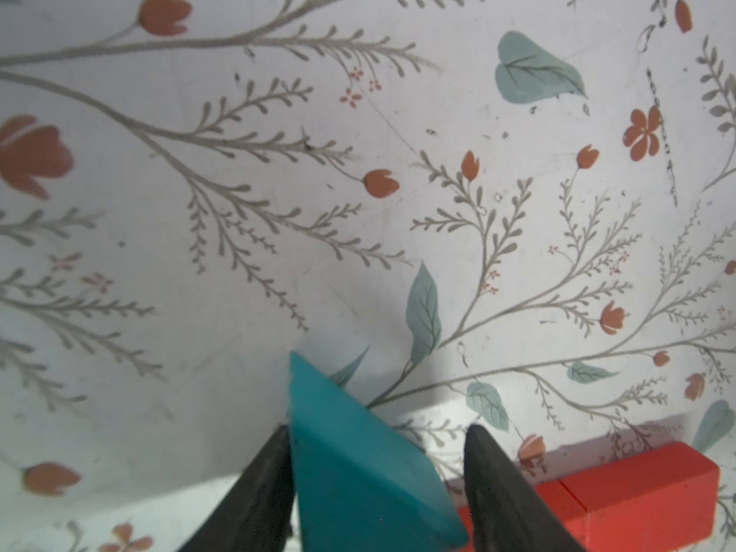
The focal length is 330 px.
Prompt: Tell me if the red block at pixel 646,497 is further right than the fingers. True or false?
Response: true

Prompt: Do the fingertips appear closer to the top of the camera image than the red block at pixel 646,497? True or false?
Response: true

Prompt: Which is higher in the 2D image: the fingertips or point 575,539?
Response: the fingertips

